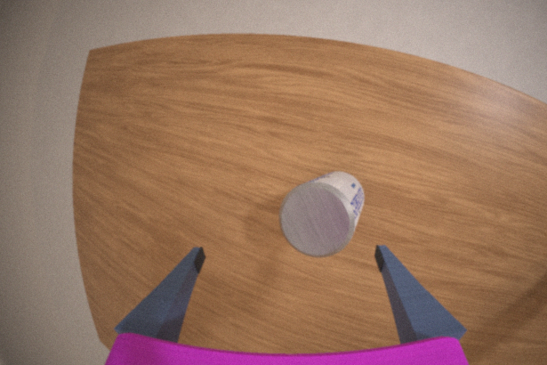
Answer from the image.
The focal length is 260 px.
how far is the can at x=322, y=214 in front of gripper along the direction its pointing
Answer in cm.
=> 5.3
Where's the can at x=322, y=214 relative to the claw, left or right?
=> right
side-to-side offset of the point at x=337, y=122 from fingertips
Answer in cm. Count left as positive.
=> -5.5
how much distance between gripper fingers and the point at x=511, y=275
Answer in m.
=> 0.333
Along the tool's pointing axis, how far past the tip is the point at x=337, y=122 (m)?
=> 0.195
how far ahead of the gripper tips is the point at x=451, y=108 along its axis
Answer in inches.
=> 6.3
